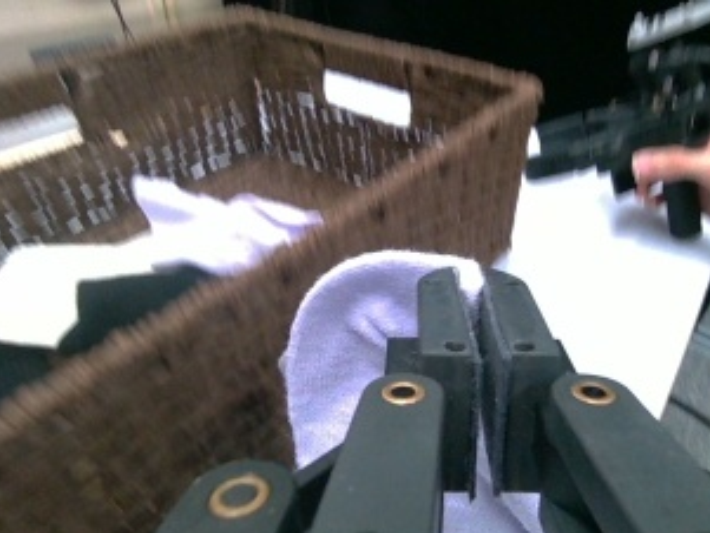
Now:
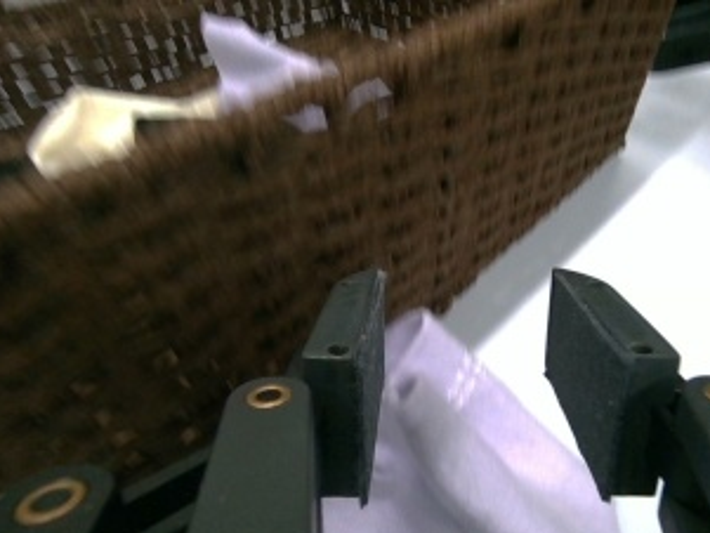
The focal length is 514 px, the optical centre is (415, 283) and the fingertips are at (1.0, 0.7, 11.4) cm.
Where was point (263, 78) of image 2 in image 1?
[189, 224]
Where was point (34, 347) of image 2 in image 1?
[8, 529]
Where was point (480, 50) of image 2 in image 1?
[353, 227]
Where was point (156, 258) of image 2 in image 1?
[102, 441]
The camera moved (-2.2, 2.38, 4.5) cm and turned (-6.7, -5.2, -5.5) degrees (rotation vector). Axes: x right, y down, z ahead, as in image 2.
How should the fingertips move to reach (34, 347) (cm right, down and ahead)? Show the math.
In image 1: (8, 529)
Lens distortion: small
Without the rotation = (8, 529) rotated by (6.7, 5.2, 5.5) degrees = (77, 413)
Shift in y = 413 − 347 = 66 px
Pixels from centre = 413 − 283 = 130 px
Depth = (focal length × move down − pixels from centre × move ahead) ÷ shift = (514 × 2.38 − 130 × 4.5) ÷ 66 = (1223.32 − 585) ÷ 66 = 638.32 ÷ 66 = 9.7 cm
Right of the camera = (x − centre x) × depth ÷ focal length = (34 − 415) × 9.7 ÷ 514 = -7.2 cm
Down from the camera = (y − centre y) × depth ÷ focal length = (347 − 283) × 9.7 ÷ 514 = 1.2 cm
Offset = (right, down, depth) − fingertips = (-7.2, 1.2, 9.7) − (1.0, 0.7, 11.4) = (-8.2, 0.5, -1.7) cm
Between the fingers? no
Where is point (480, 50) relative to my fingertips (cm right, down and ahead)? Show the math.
In image 1: (353, 227)
Lens distortion: small
Without the rotation = (353, 227) rotated by (6.7, 5.2, 5.5) degrees = (408, 162)
Shift in y = 162 − 50 = 112 px
Pixels from centre = 162 − 283 = -121 px
Depth = (focal length × move down − pixels from centre × move ahead) ÷ shift = (514 × 2.38 − (-121) × 4.5) ÷ 112 = (1223.32 − (-544.5)) ÷ 112 = 1767.82 ÷ 112 = 15.8 cm
Right of the camera = (x − centre x) × depth ÷ focal length = (480 − 415) × 15.8 ÷ 514 = 2.0 cm
Down from the camera = (y − centre y) × depth ÷ focal length = (50 − 283) × 15.8 ÷ 514 = -7.2 cm
Offset = (right, down, depth) − fingertips = (2.0, -7.2, 15.8) − (1.0, 0.7, 11.4) = (1.0, -7.9, 4.4) cm
Between the fingers? no
